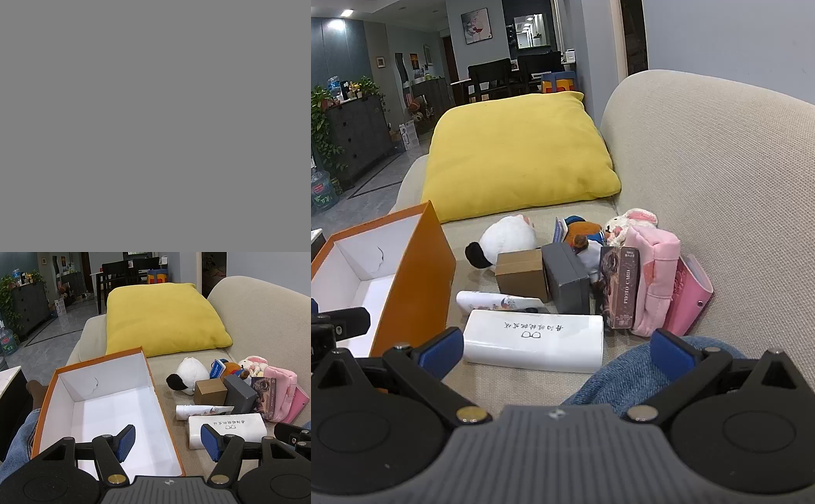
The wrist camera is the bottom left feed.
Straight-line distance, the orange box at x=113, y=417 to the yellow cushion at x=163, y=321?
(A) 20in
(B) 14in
B
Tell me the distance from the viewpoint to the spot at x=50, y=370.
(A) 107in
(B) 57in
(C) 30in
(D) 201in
B
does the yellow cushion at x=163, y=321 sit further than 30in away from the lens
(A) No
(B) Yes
A
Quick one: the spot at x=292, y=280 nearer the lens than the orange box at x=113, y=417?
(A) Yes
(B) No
B
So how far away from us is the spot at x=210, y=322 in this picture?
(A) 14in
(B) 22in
B
